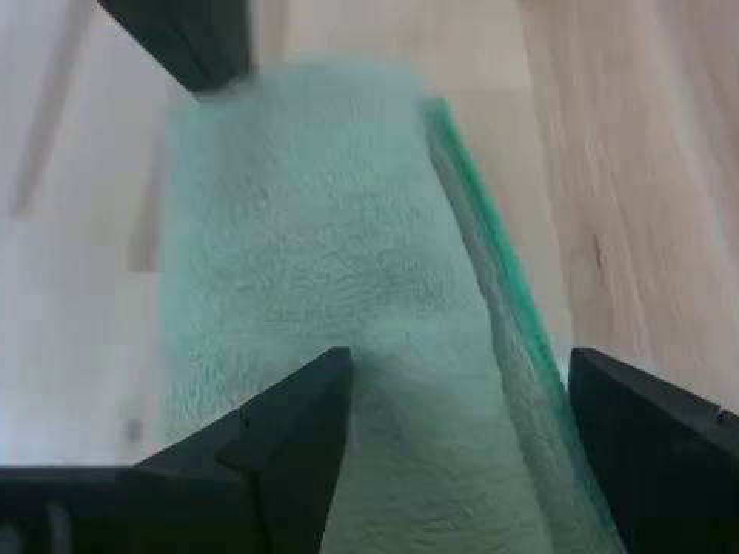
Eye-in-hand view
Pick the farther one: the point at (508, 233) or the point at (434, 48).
The point at (434, 48)
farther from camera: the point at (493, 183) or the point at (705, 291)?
The point at (493, 183)
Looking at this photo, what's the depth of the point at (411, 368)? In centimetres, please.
11.8 centimetres
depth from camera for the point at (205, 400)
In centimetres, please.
13.1 centimetres
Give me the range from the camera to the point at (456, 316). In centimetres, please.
12.2 centimetres
